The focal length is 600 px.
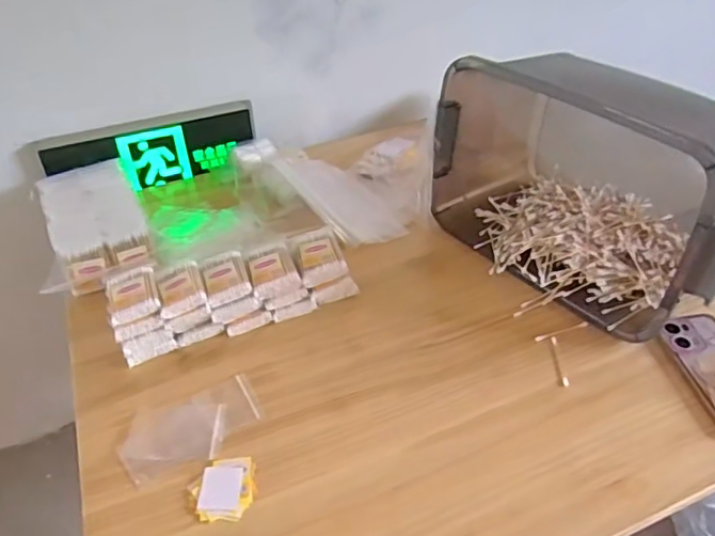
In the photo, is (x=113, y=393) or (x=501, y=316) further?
(x=501, y=316)

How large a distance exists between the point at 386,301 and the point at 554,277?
0.219 meters

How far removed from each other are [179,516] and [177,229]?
45.1 cm

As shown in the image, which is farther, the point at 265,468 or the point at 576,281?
the point at 576,281

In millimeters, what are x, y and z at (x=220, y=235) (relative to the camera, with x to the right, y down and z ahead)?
(-199, -47, 875)

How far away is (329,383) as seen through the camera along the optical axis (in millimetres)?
697

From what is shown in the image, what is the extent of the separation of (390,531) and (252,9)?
78.6cm

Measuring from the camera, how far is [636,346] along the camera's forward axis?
702mm

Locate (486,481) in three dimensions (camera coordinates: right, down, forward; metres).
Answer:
(0.125, 0.207, 0.587)

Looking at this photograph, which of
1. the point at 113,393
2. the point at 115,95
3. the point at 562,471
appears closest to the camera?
the point at 562,471

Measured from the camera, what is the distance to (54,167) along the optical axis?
0.917 meters

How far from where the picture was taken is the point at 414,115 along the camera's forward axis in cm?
118.7

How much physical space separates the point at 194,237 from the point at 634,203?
604mm

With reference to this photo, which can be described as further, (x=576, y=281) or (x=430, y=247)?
(x=430, y=247)

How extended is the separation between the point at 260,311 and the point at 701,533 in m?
0.693

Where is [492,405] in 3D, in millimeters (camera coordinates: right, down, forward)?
(146, 149, 654)

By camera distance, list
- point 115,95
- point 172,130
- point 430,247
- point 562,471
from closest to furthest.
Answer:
1. point 562,471
2. point 430,247
3. point 172,130
4. point 115,95

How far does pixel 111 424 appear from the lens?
0.653 meters

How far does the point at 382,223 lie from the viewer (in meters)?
0.887

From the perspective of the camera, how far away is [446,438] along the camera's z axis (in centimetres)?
62.7

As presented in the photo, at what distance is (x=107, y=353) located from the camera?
730 mm

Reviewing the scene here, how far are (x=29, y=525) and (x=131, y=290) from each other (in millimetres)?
700

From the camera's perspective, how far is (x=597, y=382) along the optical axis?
67.6 cm
